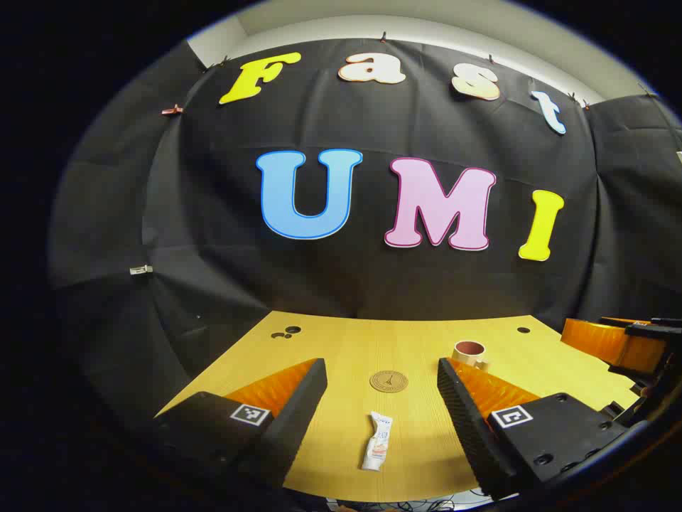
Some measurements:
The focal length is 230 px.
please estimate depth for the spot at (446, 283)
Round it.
Close to 28 inches.
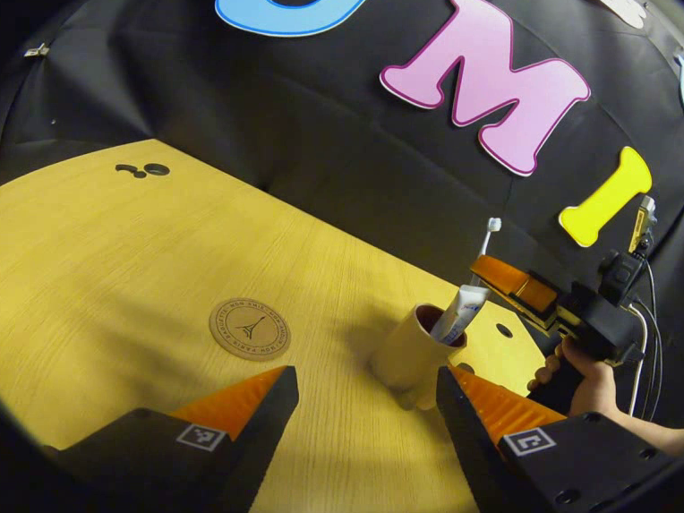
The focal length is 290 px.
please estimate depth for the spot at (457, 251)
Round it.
Close to 24 inches.
